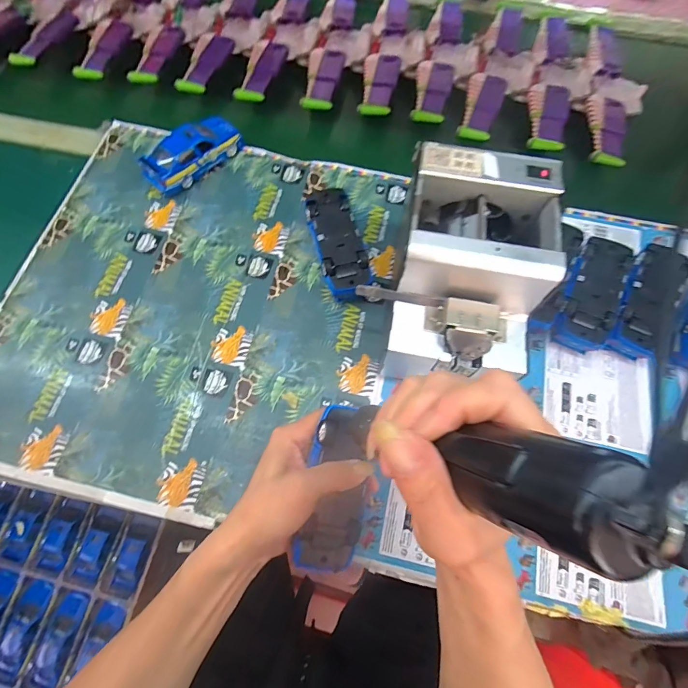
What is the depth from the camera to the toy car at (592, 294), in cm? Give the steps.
Edges: (614, 242), (575, 350)
True span across the view ≈ 12.4 cm
Span in pixels = sqrt((614 - 575)^2 + (350 - 242)^2) = 115 px
Focal length ≈ 390 px
Depth = focal length * true span / span in pixels = 390 * 12.4 / 115 = 42.1 cm
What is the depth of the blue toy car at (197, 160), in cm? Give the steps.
Edges: (149, 181), (231, 123)
True span across the view ≈ 12.6 cm
Span in pixels = sqrt((231 - 149)^2 + (181 - 123)^2) = 100 px
Depth = focal length * true span / span in pixels = 390 * 12.6 / 100 = 49.1 cm
